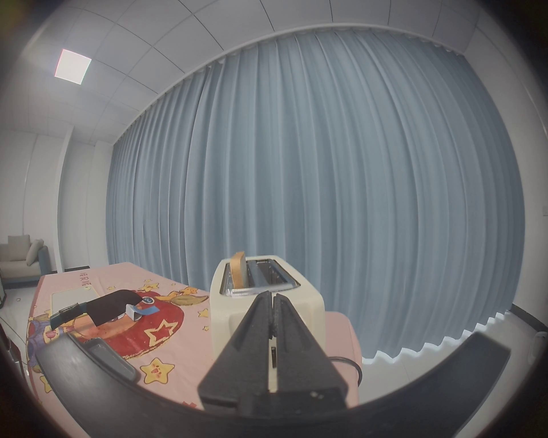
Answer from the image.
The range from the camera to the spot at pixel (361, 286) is 0.74 metres.
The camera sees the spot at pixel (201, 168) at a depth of 1.10 metres.
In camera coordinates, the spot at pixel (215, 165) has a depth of 1.05 metres.
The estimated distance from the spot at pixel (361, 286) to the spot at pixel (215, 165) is 1.28 metres.
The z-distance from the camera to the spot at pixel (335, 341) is 0.22 metres.
